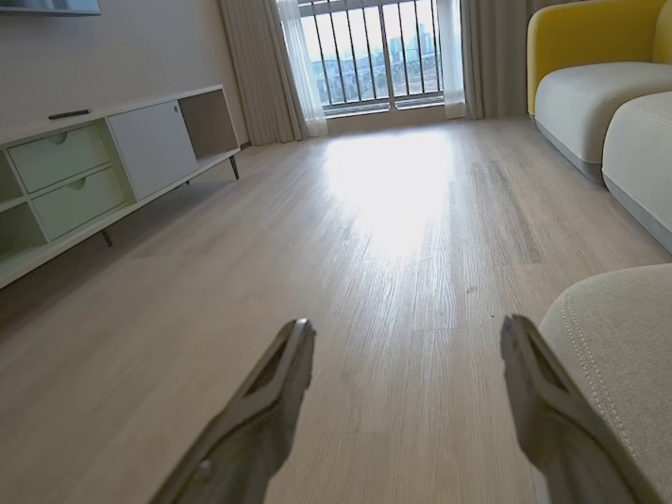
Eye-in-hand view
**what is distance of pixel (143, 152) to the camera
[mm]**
1892 mm

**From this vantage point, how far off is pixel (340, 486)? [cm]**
70.1 cm

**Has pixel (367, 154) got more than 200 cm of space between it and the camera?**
Yes

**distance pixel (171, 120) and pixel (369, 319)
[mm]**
1425 mm

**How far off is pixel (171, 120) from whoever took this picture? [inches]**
81.9 in

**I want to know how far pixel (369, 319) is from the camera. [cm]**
110.6 cm

